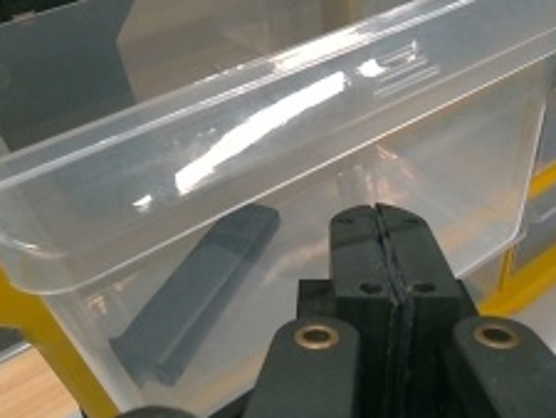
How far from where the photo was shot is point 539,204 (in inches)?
12.74

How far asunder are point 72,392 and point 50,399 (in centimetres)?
25.0

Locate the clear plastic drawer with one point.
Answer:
(287, 110)

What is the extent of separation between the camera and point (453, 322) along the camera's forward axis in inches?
3.18

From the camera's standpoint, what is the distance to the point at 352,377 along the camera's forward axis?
0.214 feet

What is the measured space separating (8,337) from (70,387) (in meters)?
1.258

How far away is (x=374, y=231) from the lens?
4.40 inches

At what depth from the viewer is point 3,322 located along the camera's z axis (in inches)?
6.30

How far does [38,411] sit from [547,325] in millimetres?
377

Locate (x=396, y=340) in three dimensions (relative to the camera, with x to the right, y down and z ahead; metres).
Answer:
(0.018, 0.020, 0.081)

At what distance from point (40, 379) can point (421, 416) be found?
0.413 m

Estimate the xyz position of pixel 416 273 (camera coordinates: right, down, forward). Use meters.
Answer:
(0.023, 0.011, 0.087)

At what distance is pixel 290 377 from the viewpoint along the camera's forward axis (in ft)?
0.216

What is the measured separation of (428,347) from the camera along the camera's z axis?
0.266ft

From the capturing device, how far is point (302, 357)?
0.229 feet
